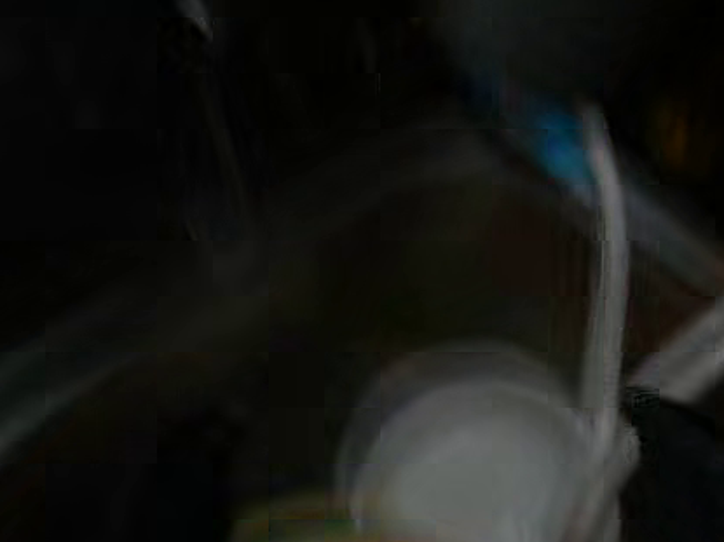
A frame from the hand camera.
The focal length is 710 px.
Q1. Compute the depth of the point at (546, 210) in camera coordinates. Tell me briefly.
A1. The camera sees the point at (546, 210) at a depth of 36.3 centimeters.

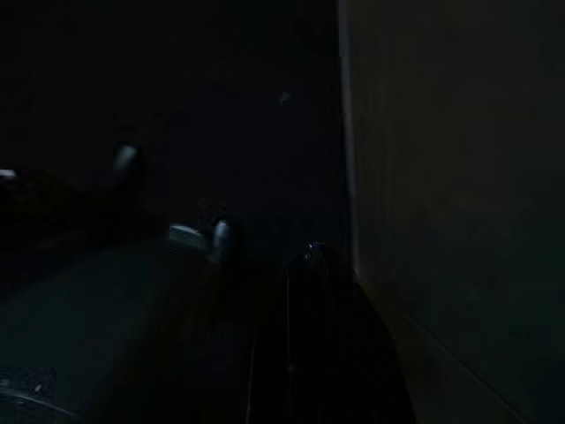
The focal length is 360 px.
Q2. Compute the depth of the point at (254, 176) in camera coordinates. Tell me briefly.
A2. The camera sees the point at (254, 176) at a depth of 67.0 centimeters.

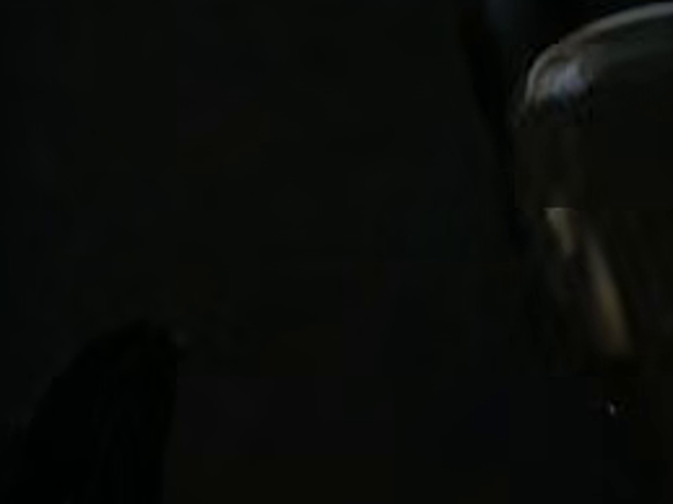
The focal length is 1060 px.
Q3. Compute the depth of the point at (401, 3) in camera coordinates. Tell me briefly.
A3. The camera sees the point at (401, 3) at a depth of 61.0 centimeters.

